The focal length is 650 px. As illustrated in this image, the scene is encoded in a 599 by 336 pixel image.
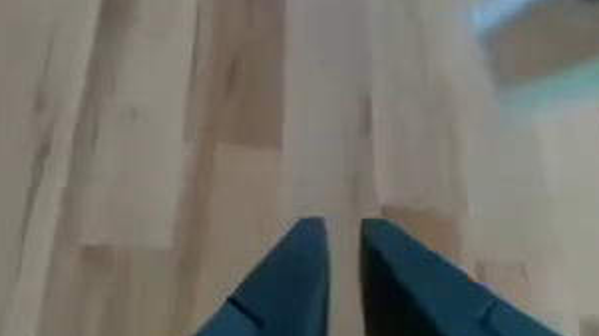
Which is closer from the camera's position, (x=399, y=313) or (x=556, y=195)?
(x=399, y=313)

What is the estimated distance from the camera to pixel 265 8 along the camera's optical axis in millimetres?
317

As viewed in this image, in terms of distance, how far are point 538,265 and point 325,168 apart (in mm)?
107

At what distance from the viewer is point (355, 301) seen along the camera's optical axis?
266mm

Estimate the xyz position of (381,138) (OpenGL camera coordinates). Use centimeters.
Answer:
(3.8, 1.4, -30.2)

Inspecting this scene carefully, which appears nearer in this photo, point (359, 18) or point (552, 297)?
point (552, 297)

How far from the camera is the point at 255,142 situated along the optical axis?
0.28 metres

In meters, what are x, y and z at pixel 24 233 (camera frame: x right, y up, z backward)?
(-0.103, -0.025, -0.242)

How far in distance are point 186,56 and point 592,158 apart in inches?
8.27

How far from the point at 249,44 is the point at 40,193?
0.12 metres

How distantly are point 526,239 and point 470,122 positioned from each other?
62 millimetres

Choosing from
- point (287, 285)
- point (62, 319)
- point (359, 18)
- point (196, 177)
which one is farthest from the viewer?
point (359, 18)

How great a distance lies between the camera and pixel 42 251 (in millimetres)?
241

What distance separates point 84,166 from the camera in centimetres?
25.9

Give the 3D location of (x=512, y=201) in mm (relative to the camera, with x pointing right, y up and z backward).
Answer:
(100, -16, -308)

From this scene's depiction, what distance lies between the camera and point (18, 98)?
26.3 centimetres

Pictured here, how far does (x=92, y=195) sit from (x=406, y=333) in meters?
0.20

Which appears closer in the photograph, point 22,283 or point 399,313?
point 399,313

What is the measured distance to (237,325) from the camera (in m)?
0.07

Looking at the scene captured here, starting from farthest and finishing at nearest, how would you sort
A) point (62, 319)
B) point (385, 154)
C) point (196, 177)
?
point (385, 154) → point (196, 177) → point (62, 319)

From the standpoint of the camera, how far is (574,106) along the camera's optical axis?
0.34 meters

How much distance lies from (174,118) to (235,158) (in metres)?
0.03

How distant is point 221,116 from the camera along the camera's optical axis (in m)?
0.28
